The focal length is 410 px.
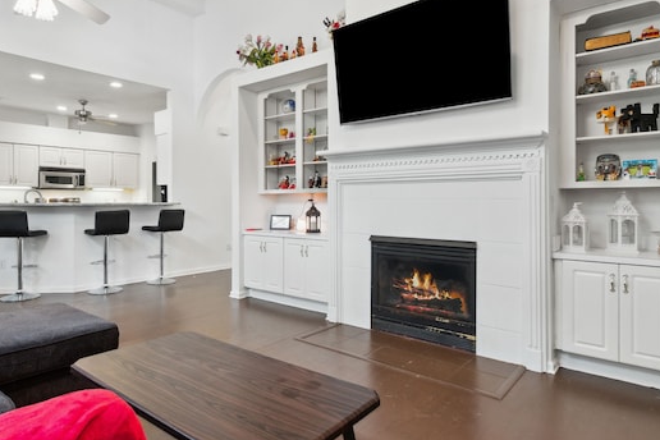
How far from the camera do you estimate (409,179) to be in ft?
11.9

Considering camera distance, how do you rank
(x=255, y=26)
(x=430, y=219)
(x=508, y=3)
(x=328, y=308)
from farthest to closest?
(x=255, y=26) > (x=328, y=308) > (x=430, y=219) > (x=508, y=3)

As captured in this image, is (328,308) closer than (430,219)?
No

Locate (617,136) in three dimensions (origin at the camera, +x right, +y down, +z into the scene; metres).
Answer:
(2.02, -0.59, 2.94)

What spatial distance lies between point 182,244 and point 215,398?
536cm

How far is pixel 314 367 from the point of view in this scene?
3001mm

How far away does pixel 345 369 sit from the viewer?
298 centimetres

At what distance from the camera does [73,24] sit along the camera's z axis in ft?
16.9

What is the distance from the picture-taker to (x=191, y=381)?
1.73 meters

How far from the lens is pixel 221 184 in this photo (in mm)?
7069

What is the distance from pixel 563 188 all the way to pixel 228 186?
17.6 feet

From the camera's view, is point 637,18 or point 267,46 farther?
point 267,46

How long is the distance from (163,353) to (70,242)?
4.30m

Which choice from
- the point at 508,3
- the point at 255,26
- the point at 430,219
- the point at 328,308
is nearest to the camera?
the point at 508,3

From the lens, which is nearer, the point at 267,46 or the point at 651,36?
the point at 651,36

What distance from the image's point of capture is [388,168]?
12.2 ft

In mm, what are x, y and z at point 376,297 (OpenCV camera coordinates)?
(429, 715, 3875)

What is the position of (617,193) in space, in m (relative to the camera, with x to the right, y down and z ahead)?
(2.13, -0.20, 3.11)

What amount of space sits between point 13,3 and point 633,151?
21.5 ft

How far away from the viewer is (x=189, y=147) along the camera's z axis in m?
6.56

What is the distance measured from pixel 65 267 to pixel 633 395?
19.9ft

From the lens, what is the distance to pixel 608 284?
2802 millimetres

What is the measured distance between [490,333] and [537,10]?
241 cm
